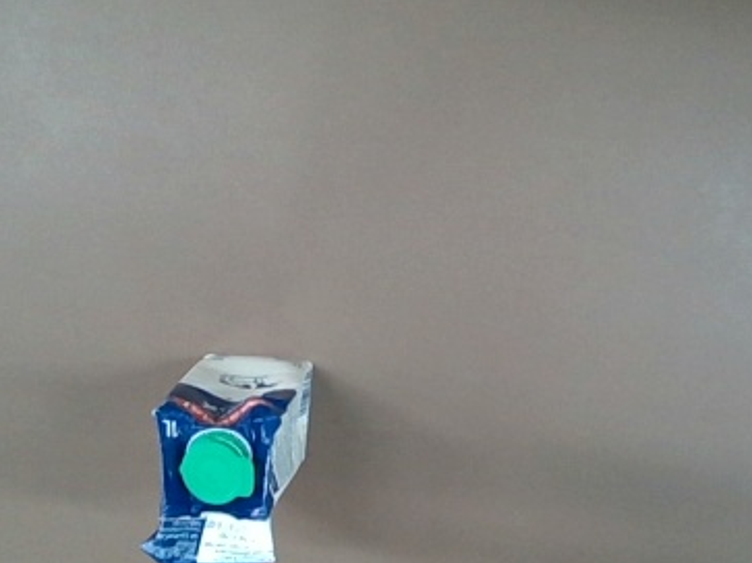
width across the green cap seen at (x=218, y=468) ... 3.4 cm
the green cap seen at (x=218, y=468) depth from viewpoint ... 36.7 cm
